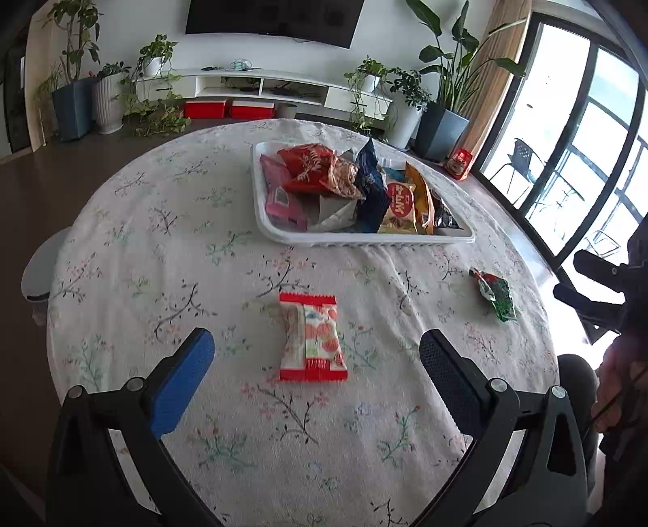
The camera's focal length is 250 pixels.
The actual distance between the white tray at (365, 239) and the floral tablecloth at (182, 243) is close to 0.167m.
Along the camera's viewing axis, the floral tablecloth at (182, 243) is 0.208m out.
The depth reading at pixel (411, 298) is 0.225m.
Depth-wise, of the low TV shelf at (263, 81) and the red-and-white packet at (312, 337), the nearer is the red-and-white packet.
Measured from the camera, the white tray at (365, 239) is 0.223m away.
